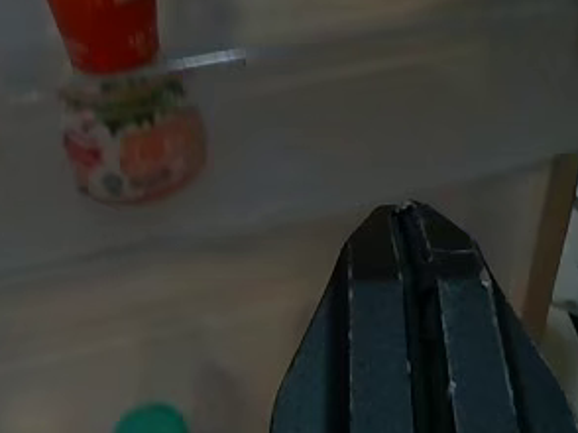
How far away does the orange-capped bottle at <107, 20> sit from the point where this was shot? about 20.2cm
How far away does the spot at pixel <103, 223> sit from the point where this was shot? about 24.8cm
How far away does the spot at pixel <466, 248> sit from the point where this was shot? about 8.9cm
